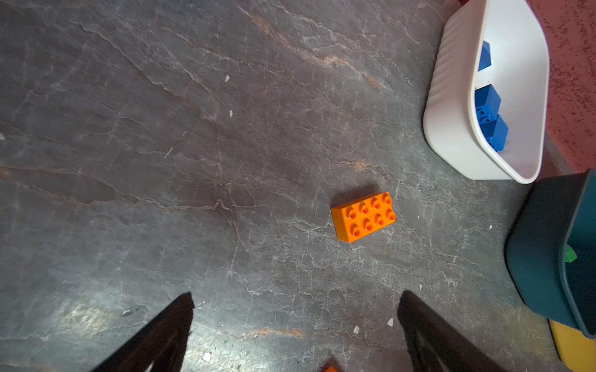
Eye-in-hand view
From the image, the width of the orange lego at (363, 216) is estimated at 34 mm.
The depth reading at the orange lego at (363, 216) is 207 mm.
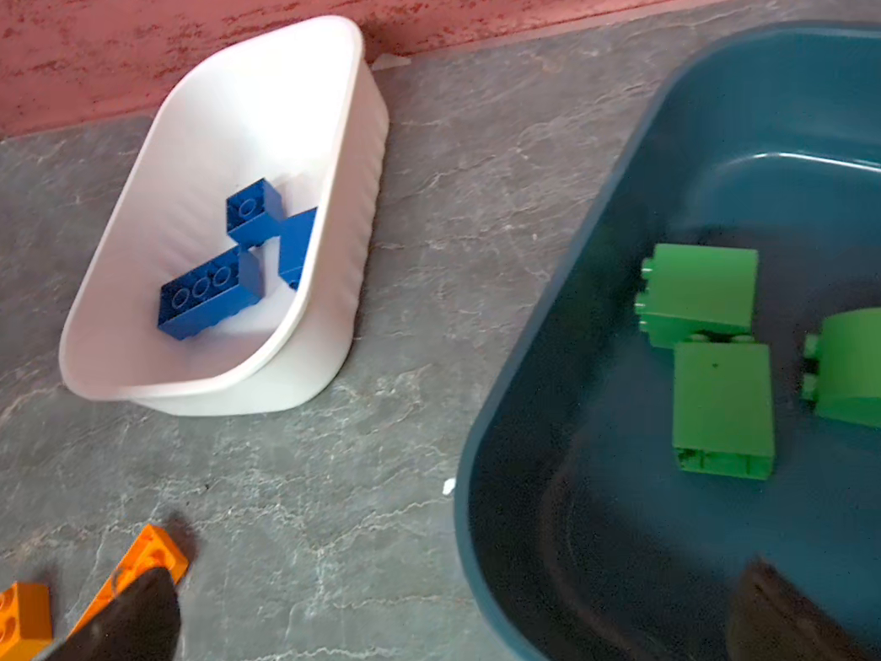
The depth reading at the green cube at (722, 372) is 207 mm.
